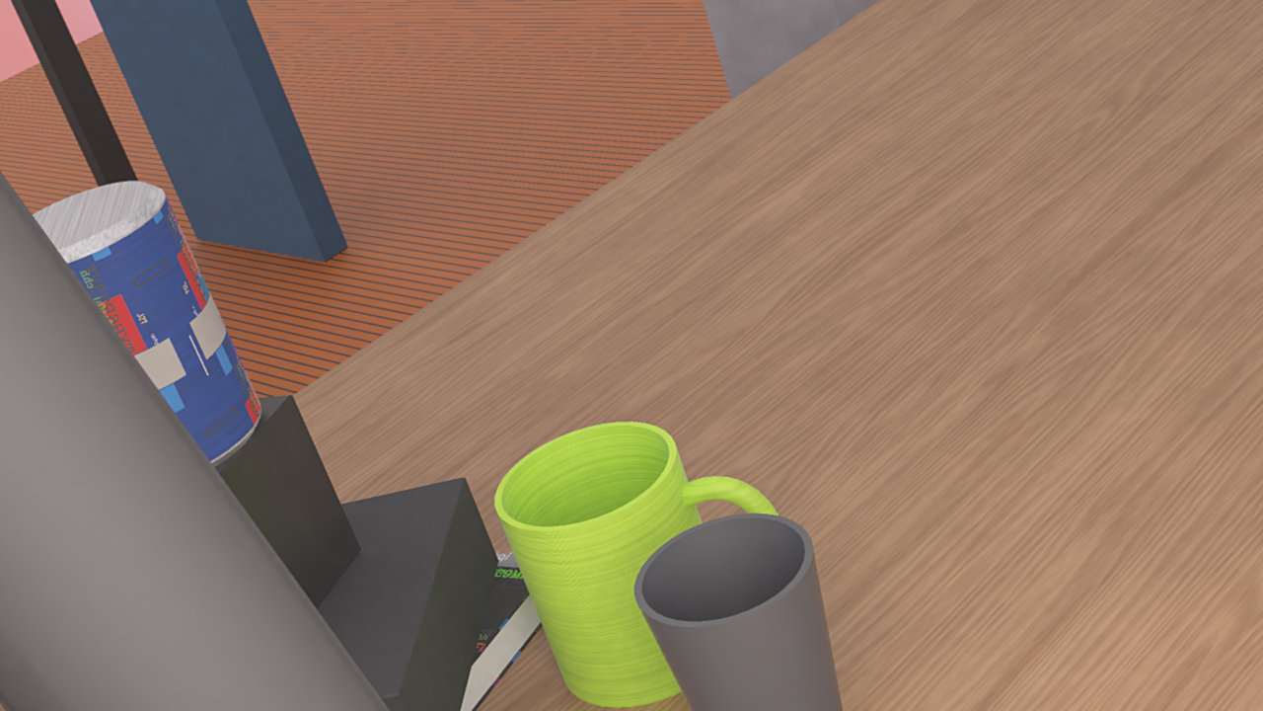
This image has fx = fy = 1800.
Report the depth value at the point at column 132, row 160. About 4045 millimeters.
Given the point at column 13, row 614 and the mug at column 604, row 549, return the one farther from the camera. The mug at column 604, row 549.
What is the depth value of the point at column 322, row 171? About 3563 millimeters.
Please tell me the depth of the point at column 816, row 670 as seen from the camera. About 659 millimeters.
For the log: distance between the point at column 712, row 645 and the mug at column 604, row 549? About 112 millimeters.
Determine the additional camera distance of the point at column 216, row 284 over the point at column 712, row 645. About 2539 millimeters.
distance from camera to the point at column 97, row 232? About 694 millimeters.
